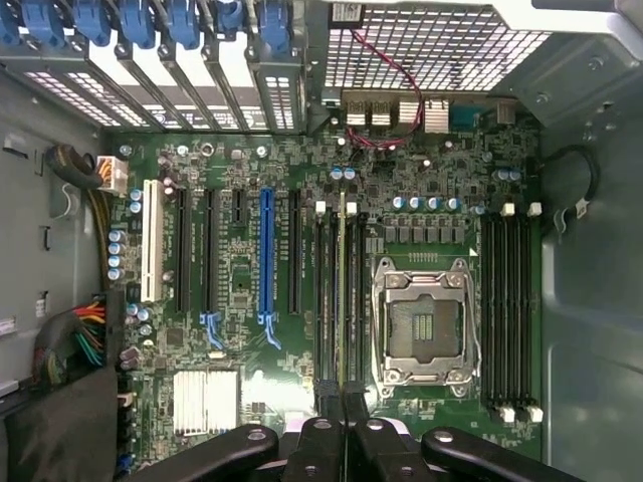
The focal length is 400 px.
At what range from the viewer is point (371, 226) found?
0.293 metres

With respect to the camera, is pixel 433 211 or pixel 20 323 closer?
pixel 20 323

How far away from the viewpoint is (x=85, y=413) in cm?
22.4

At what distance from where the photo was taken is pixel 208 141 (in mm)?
293

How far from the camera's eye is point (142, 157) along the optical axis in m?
0.290

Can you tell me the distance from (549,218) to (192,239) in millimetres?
263

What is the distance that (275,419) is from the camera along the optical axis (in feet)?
0.940

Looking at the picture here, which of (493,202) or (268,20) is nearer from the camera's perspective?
(268,20)

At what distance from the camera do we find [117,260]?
27.9cm

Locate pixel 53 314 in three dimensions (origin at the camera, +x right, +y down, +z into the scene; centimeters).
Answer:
(-16.2, 4.2, 23.7)

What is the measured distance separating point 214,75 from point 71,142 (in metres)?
0.117

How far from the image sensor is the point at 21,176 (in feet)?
0.687

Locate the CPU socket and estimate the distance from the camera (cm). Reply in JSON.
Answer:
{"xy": [427, 326], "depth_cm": 29.0}

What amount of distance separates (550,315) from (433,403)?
0.353 ft

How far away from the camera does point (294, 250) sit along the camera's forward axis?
0.953ft

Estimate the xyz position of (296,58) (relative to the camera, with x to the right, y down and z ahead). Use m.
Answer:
(-0.011, -0.088, 0.186)

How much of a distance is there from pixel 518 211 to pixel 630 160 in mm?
75

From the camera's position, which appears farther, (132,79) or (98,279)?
(98,279)

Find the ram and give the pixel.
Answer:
(341,291)
